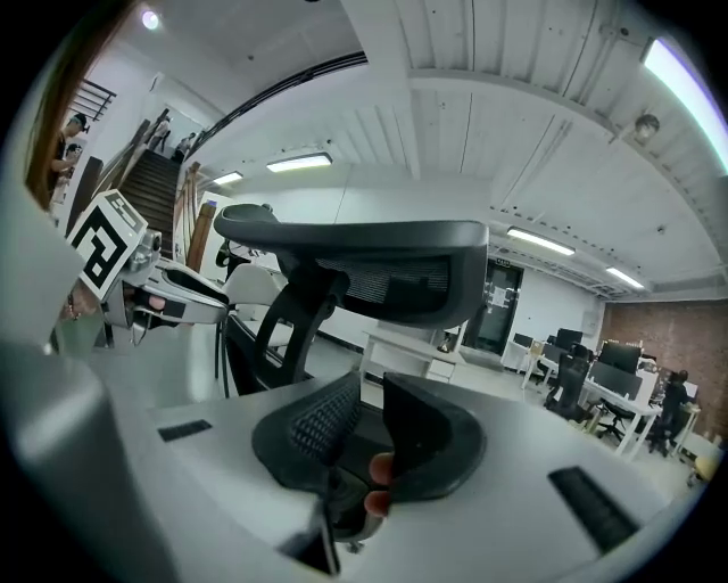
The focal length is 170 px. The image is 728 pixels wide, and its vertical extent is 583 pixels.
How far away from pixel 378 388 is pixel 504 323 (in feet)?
12.861

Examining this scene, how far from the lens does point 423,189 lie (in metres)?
1.937

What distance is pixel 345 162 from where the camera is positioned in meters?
2.262

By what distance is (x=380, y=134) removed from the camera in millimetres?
1620

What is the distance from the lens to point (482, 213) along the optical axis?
1707 millimetres

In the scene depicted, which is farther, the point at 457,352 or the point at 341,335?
the point at 341,335

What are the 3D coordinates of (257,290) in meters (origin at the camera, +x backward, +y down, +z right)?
(-1.082, 0.001, -0.776)

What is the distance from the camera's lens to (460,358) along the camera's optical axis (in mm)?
1476

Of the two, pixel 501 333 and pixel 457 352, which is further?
pixel 501 333

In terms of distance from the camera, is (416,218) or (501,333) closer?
(416,218)

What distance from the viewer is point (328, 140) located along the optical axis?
181.8 cm

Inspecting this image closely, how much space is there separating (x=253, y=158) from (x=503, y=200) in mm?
4287

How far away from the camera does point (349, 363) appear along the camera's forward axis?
1.842 m

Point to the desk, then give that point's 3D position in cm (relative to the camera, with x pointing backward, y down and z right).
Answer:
(404, 343), at (-157.0, 49.7, 33.9)

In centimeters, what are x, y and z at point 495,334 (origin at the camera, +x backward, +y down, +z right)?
(-384.0, 113.6, 331.8)

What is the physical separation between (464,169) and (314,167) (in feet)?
7.694

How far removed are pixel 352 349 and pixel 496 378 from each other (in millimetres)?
3072

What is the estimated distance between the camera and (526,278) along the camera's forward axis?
11.339 ft
